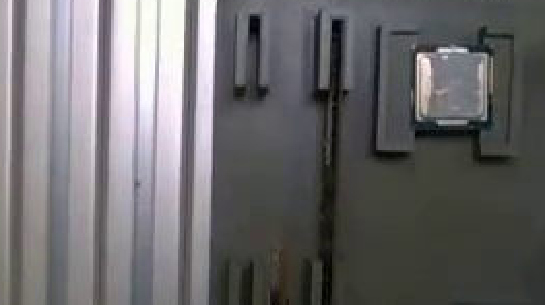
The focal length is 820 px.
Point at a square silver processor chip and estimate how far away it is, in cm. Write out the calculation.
Position in the image: (453, 75)
Endpoints: (452, 48), (452, 128)
Span in the image = 128 - 48 = 80 px
Physical span ≈ 3.5 cm
Distance = focal length * physical span / span in the image = 820 * 3.5 / 80 = 35.9 cm
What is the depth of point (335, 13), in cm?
34.3
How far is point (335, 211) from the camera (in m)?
0.366
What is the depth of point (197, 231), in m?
0.381
